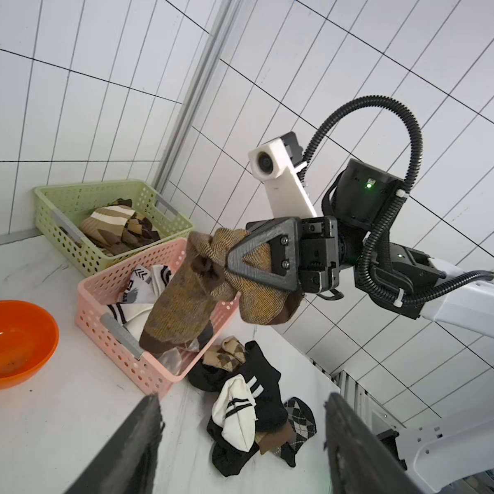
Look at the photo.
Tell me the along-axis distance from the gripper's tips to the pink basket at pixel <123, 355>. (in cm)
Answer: About 25 cm, forward only.
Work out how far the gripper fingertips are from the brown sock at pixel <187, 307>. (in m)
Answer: Estimated at 0.17 m.
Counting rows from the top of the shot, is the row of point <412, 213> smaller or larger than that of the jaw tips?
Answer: The row number is smaller for point <412, 213>.
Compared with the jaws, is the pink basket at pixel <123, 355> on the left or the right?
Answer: Left, no doubt.
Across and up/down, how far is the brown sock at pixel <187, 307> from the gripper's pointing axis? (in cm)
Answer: To line the gripper up with the brown sock at pixel <187, 307> in its own frame, it should move 4 cm to the left and 8 cm down.
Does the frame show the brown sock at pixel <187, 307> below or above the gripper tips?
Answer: In the frame, the brown sock at pixel <187, 307> is above the gripper tips.
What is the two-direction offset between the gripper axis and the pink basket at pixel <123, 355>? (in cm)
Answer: Move 17 cm to the left and 24 cm down.
